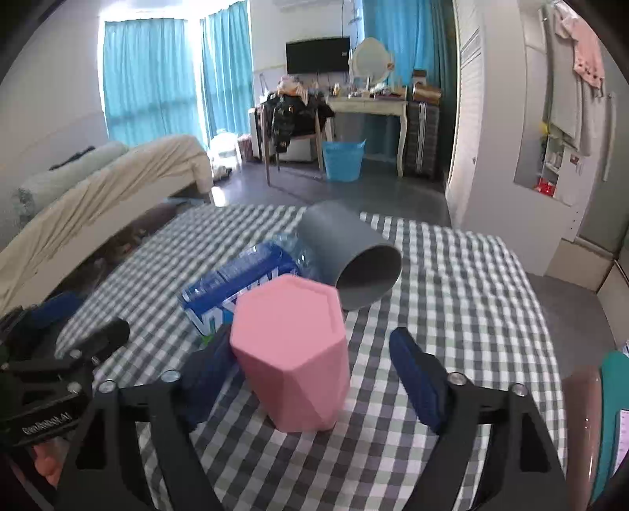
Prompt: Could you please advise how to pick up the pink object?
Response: Grip it gently by opposite sides.

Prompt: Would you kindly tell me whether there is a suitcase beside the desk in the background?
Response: Yes, a dark suitcase is standing beside the desk.

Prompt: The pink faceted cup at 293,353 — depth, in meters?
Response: Approximately 0.084 m

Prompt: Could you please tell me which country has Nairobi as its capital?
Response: Kenya

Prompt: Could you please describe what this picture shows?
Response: A robot or hand-held gripper is reaching over a table with a few objects on it, in a bedroom with a bed, a desk and bright curtains.

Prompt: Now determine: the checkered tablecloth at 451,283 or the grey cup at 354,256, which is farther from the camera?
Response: The checkered tablecloth

